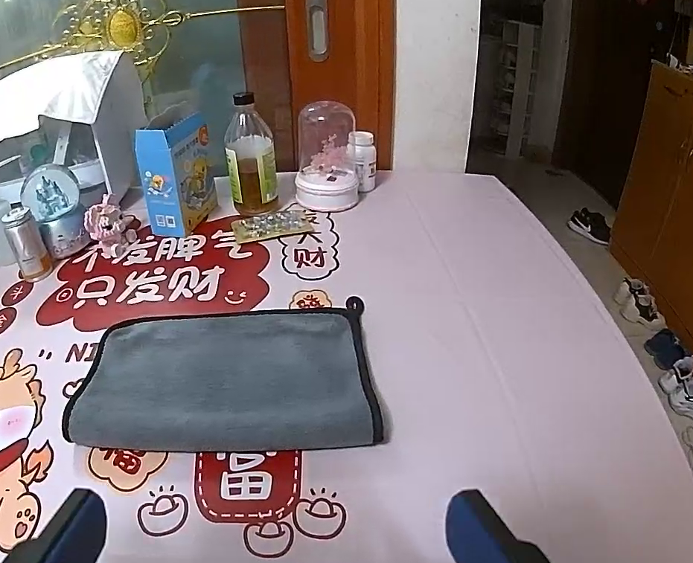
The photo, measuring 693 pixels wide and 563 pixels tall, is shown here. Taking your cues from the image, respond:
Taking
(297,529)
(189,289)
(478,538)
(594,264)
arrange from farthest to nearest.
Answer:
(594,264), (189,289), (297,529), (478,538)

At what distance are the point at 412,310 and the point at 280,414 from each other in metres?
0.224

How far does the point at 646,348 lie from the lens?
1.623m

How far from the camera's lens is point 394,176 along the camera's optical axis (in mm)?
870

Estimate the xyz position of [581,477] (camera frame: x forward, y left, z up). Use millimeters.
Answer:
(366, -233, -173)

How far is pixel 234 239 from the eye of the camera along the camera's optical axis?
668mm

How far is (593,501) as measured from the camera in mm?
344

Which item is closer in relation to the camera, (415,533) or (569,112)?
(415,533)

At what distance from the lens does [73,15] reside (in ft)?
2.175

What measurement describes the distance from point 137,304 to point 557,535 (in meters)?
0.542

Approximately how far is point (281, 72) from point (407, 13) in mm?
264

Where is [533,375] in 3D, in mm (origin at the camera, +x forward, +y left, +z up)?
(469, -210, -96)

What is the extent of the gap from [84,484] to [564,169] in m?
3.589

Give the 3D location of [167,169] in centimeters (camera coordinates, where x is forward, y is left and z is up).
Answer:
(60.1, 24.7, 16.8)

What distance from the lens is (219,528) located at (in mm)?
315

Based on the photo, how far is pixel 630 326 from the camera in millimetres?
1727

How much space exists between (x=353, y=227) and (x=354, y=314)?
218 mm

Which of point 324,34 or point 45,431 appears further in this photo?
point 324,34

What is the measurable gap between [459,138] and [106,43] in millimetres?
709

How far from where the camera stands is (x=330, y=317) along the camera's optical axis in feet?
1.681

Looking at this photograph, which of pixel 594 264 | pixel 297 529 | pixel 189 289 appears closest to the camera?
pixel 297 529

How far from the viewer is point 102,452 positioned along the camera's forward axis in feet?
1.185

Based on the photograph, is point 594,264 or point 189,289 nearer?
point 189,289
